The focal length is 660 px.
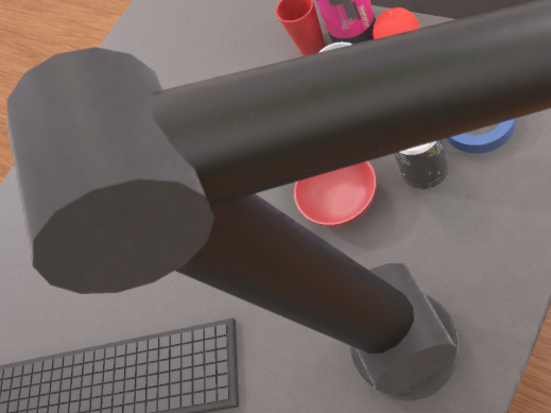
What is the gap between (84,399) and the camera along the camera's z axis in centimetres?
103.0

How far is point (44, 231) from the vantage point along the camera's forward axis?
0.366m

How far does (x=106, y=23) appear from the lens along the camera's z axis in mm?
2767

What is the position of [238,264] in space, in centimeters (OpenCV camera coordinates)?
(-2.8, 4.4, 50.3)

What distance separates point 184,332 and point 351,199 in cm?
33.2

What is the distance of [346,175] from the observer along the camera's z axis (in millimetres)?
1061

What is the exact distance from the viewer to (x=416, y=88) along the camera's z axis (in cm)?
43.7

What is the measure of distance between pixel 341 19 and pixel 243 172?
76.4 cm

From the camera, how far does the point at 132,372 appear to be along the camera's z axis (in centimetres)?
102.0

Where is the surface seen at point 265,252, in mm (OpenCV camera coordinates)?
(-7, 36, 518)

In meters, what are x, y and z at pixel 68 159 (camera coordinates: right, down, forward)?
(-0.116, -0.026, 0.372)

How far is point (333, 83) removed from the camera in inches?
16.81

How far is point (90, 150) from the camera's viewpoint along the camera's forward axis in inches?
14.63

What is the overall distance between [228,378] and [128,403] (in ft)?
0.533

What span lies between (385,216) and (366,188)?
0.055m

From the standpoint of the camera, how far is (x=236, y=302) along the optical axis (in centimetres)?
103.3

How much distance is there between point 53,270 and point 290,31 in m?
0.845

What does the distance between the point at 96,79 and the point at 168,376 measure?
2.219 ft
